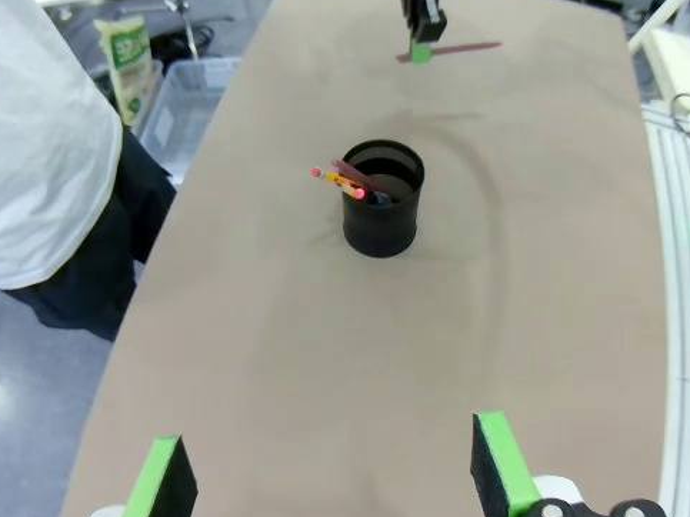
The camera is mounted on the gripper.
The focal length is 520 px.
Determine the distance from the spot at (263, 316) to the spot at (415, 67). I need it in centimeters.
Roughly 41.6 cm in a straight line.

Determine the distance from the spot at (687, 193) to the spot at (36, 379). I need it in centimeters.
Roughly 183.9 cm in a straight line.

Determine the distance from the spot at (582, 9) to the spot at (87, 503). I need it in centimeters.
Roughly 102.4 cm in a straight line.

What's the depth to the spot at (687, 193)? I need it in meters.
The spot at (687, 193) sits about 0.746 m away.

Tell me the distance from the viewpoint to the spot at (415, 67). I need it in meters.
I'd estimate 0.702 m.

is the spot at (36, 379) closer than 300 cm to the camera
Yes.

